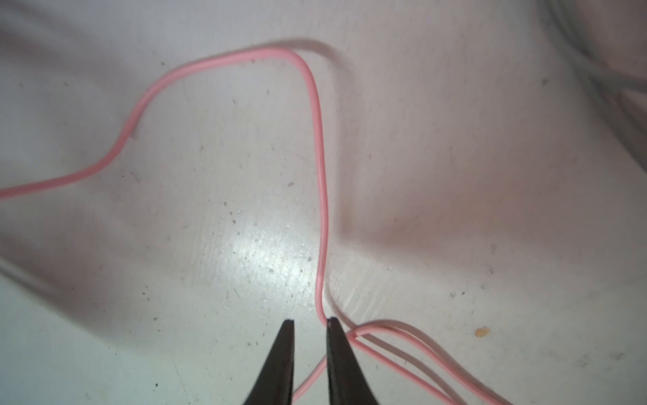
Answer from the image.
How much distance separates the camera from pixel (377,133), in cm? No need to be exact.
11cm

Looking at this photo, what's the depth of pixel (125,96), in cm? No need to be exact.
13cm

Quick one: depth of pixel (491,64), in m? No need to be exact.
0.10m

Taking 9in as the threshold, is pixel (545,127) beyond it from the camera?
no

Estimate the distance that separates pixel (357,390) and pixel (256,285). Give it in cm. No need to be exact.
10cm

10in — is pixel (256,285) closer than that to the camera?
yes

